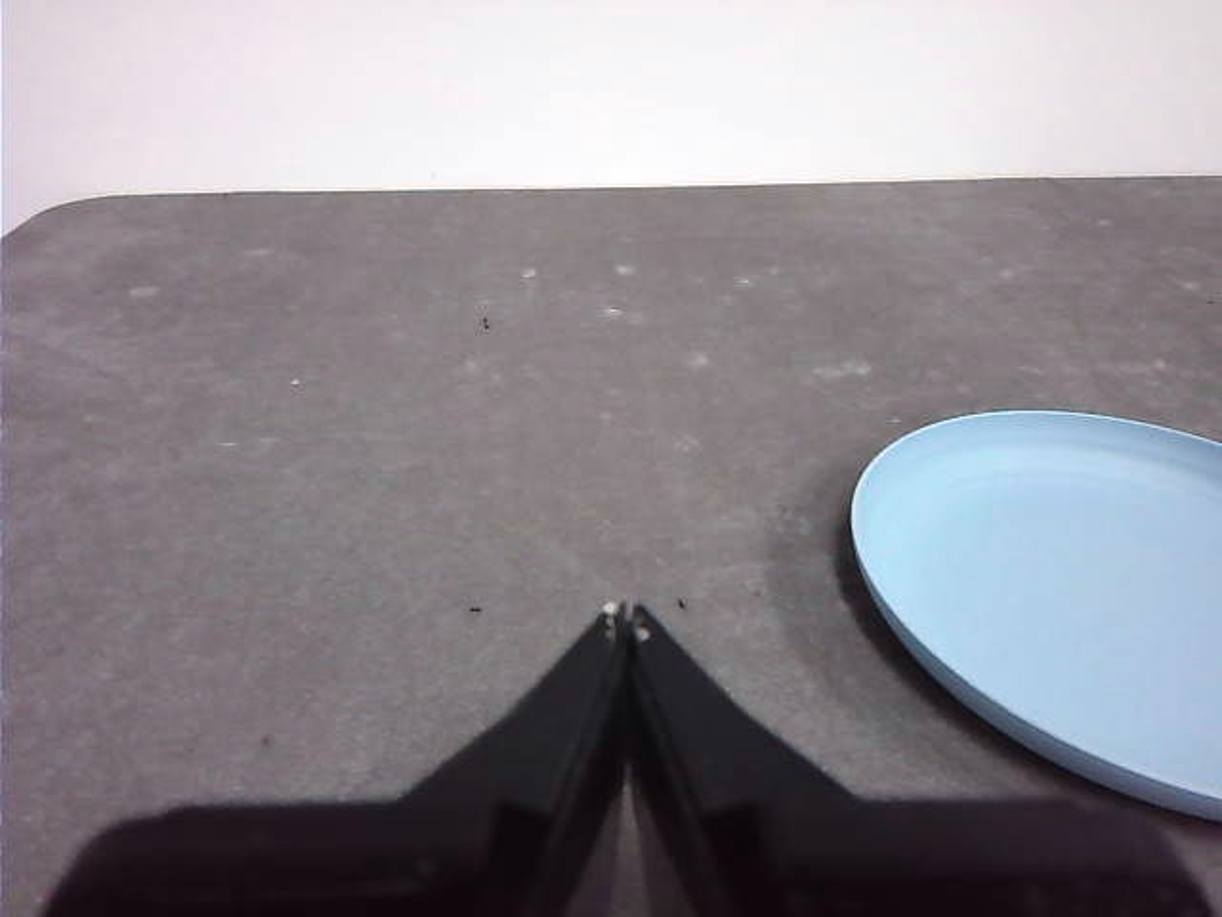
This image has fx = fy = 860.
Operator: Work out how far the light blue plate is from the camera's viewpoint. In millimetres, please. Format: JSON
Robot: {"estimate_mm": 323}
